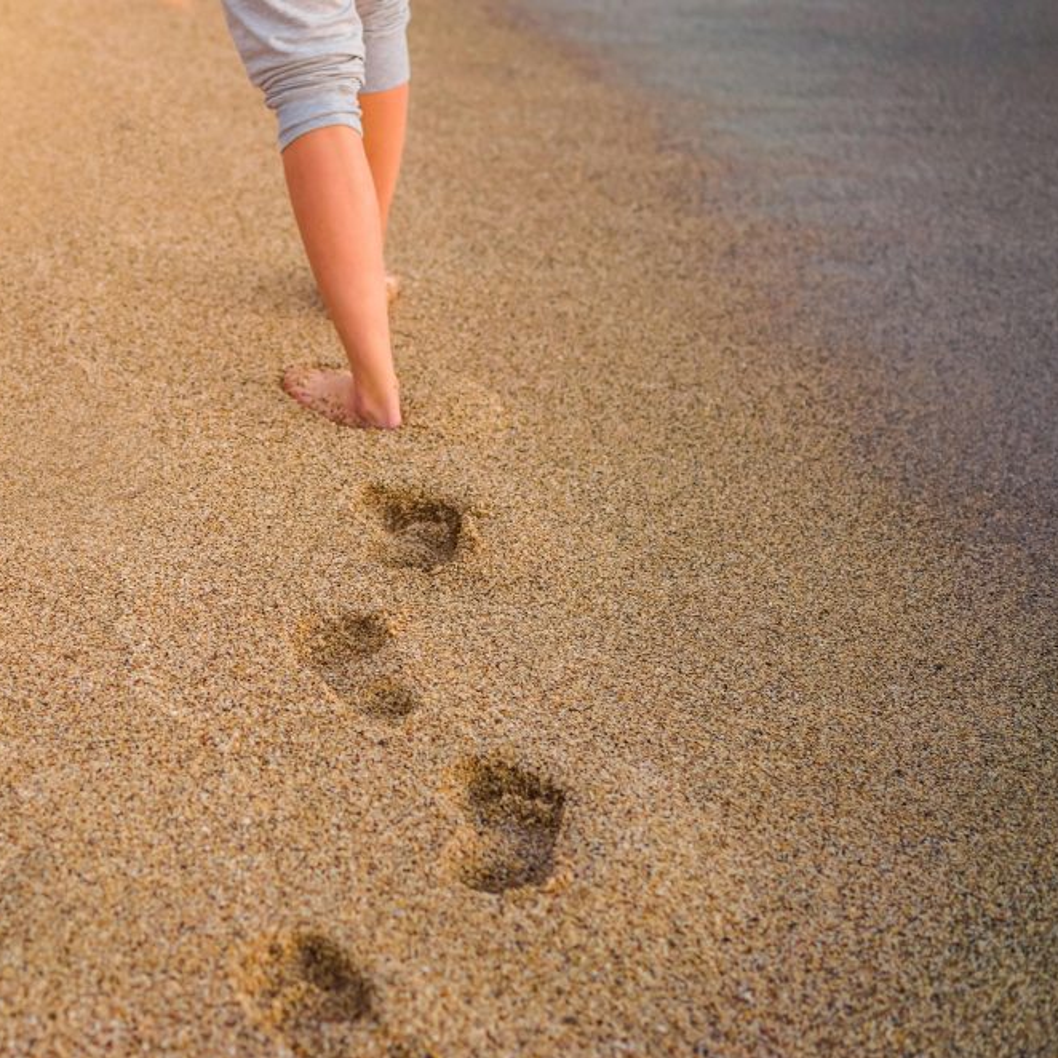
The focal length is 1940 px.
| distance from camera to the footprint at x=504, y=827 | 2.1 m |
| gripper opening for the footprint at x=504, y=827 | 0.1 m |
